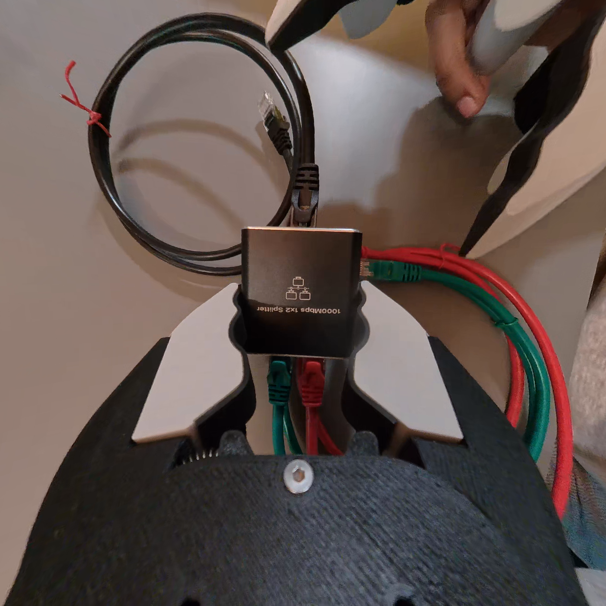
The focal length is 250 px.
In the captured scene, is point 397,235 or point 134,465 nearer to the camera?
point 134,465

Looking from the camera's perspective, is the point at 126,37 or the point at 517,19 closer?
the point at 517,19

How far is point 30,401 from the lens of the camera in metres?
0.156

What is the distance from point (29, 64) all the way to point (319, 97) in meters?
0.205

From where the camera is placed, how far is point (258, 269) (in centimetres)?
11.0

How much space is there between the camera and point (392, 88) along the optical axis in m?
0.186

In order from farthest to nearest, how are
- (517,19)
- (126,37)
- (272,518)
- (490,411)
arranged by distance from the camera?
(126,37), (517,19), (490,411), (272,518)

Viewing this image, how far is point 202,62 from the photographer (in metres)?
0.184

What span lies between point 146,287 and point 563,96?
21.6cm

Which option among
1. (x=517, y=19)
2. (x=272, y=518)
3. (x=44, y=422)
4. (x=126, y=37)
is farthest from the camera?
(x=126, y=37)

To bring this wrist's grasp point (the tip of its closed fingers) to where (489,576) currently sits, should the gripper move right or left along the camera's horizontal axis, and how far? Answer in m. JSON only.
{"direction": "right", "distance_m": 0.030}

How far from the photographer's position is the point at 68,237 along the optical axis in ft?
0.550

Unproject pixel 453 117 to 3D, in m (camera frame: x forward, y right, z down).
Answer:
(0.185, 0.110, -0.135)

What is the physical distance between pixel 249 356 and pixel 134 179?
144mm

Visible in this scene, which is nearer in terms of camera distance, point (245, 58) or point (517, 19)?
point (517, 19)

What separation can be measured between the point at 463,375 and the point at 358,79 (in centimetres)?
21.6

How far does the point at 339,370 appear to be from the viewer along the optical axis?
0.542 ft

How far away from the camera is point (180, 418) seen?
0.212ft

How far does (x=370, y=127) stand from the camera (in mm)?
183

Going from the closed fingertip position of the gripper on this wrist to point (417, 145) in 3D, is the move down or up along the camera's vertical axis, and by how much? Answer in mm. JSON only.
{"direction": "up", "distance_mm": 103}

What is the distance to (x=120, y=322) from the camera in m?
0.163

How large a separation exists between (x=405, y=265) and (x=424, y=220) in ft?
0.150

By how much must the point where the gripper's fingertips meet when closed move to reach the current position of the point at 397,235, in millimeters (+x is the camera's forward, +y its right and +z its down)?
(31, 67, -37)

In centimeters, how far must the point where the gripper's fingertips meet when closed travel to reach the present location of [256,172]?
9.3

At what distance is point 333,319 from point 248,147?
0.144m

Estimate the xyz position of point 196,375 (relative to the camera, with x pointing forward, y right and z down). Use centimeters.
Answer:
(7.6, -3.2, 2.2)

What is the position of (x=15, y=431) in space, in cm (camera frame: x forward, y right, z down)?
(15.4, -17.5, 7.8)
